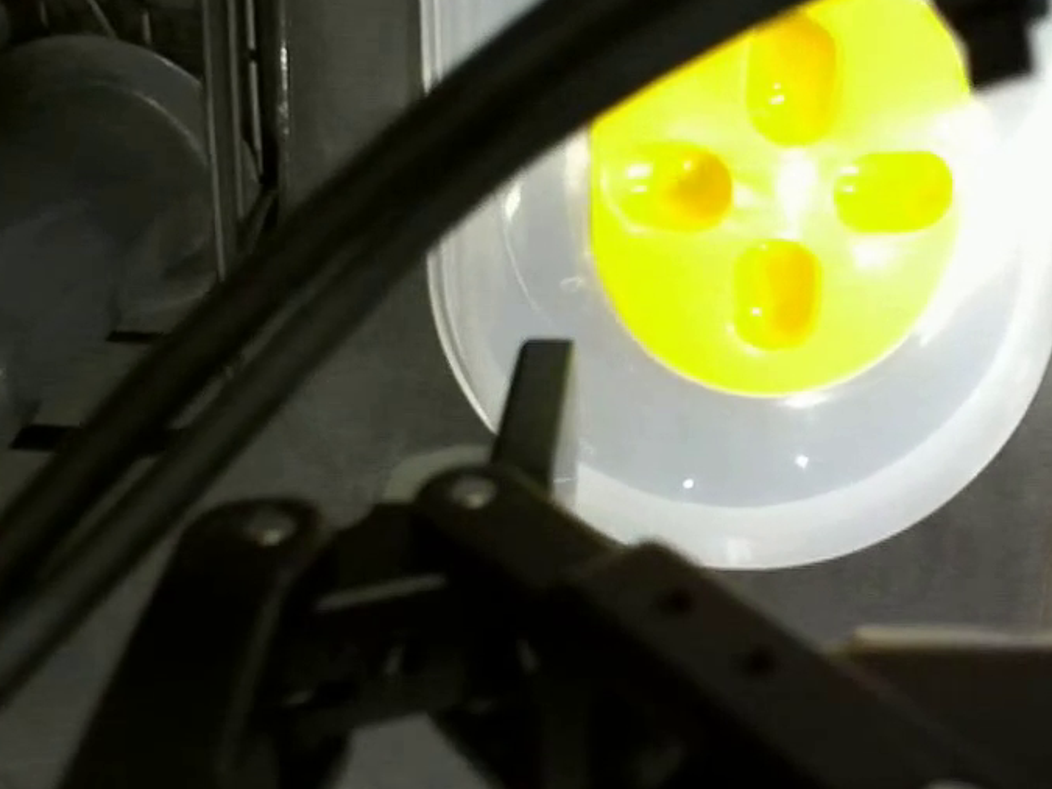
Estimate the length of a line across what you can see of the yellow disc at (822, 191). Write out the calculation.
True span ~ 8.9 cm
Edges: (609, 298), (945, 130)
Apparent span = sqrt((945 - 609)**2 + (298 - 130)**2) = 376 px
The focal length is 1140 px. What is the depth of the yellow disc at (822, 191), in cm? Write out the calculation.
Distance = focal length * true span / apparent span = 1140 * 8.9 / 376 = 27.0 cm
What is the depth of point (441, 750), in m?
0.493
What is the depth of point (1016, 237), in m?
0.321
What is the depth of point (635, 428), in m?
0.330
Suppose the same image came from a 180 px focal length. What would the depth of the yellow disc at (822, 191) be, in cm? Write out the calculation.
Distance = focal length * true span / apparent span = 180 * 8.9 / 376 = 4.3 cm
